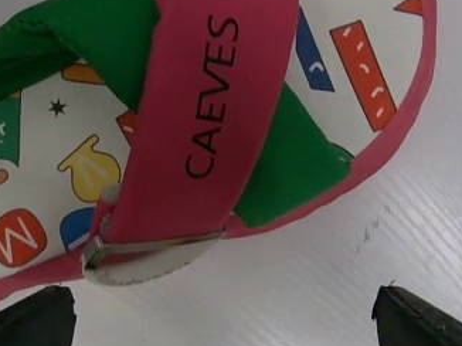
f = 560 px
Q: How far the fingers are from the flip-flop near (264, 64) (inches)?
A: 2.7 inches
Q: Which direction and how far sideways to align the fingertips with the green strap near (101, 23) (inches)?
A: 1.3 inches to the left
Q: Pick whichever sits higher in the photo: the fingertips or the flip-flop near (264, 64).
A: the flip-flop near (264, 64)
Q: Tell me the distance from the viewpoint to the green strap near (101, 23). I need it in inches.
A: 6.0 inches
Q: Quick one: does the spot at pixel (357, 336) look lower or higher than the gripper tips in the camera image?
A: lower
